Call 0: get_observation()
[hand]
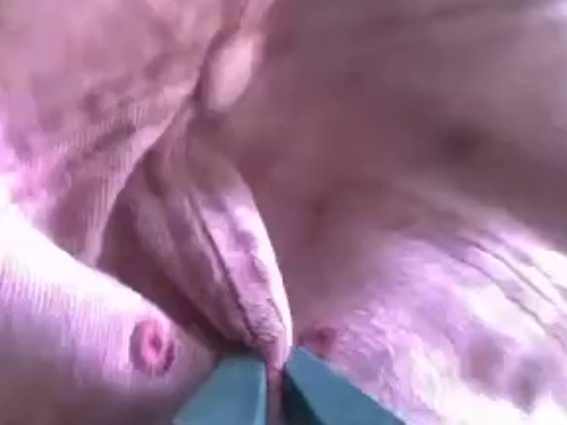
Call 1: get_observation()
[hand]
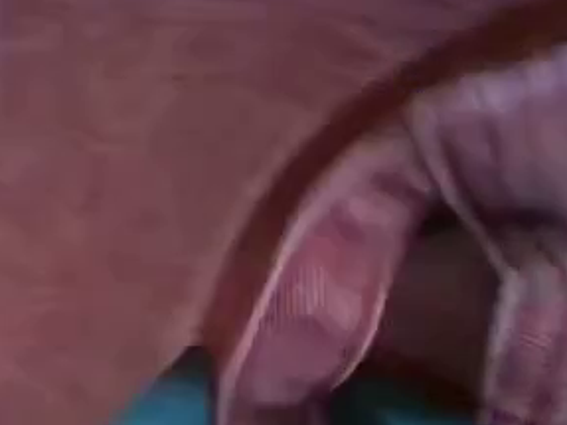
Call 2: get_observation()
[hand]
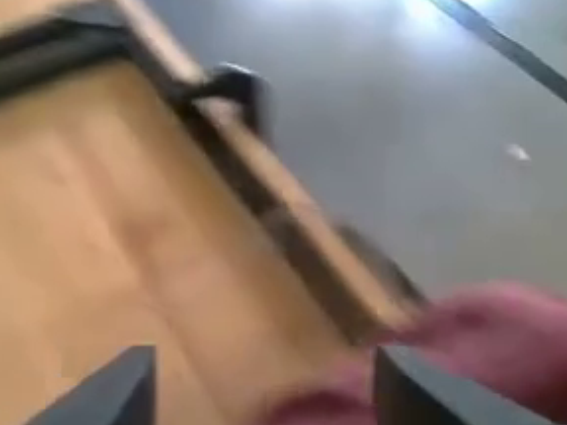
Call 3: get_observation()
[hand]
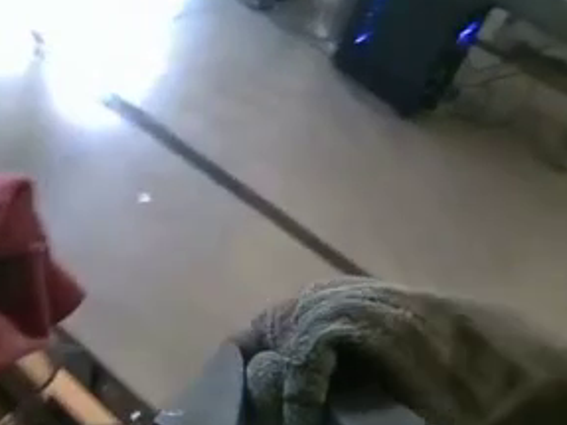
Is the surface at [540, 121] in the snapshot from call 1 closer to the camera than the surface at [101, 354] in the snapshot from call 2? Yes
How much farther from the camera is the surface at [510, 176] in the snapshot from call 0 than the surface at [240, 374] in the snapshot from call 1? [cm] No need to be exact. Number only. 6
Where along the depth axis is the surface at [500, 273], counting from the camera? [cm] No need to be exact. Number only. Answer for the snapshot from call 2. 147
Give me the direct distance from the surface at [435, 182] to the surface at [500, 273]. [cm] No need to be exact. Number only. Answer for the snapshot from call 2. 29
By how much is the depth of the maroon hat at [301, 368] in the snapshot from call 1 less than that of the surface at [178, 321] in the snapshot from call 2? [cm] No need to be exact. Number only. 33
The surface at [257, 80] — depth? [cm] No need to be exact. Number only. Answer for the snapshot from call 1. 13
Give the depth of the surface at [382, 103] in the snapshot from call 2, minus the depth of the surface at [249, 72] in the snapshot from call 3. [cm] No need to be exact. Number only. -78
